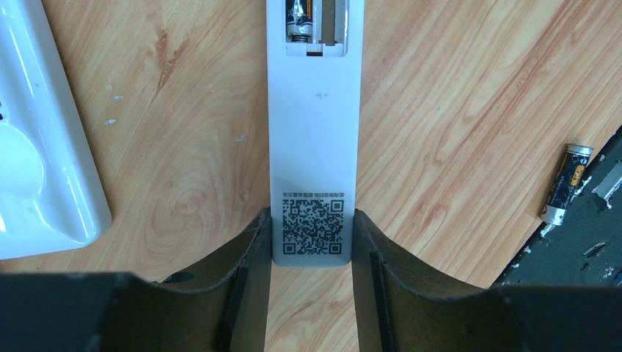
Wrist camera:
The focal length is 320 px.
What is the distance between the camera and the white plastic remote at (314, 132)?
1) 0.187 m 2) 0.433 m 3) 0.284 m 4) 0.123 m

4

ok so pixel (436, 240) and pixel (149, 79), which one is further away from the camera in this shot
1) pixel (149, 79) 2) pixel (436, 240)

2

How far is pixel (82, 105) from where the picture was taken?
1) 0.251 m 2) 0.130 m 3) 0.484 m

2

nearer the camera? pixel (574, 68) or pixel (58, 49)
1) pixel (58, 49) 2) pixel (574, 68)

1

Determine the distance from the white plastic remote at (314, 132) to pixel (325, 87).
1) 0.031 m 2) 0.017 m

2

Compute the depth of pixel (325, 87) in camera coordinates.
1) 0.119 m 2) 0.176 m

1

